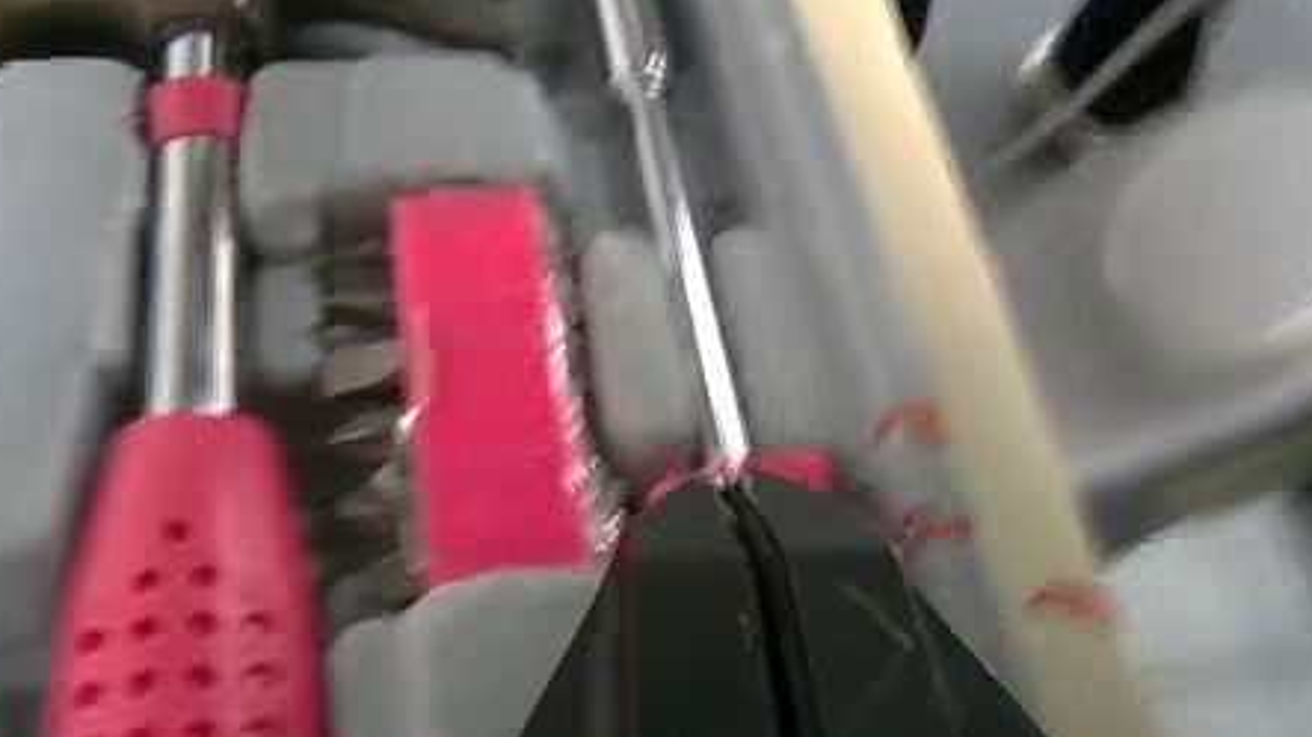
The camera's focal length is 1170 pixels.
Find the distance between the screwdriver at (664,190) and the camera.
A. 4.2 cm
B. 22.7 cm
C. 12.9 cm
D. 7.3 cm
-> C
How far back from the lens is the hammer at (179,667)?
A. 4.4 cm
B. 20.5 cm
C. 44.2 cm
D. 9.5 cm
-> D
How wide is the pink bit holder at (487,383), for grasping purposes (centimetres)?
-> 1.7 cm
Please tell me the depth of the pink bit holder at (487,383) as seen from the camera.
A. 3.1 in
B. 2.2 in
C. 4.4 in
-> C
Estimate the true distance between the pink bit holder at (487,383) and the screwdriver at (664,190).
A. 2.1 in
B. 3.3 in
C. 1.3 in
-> C
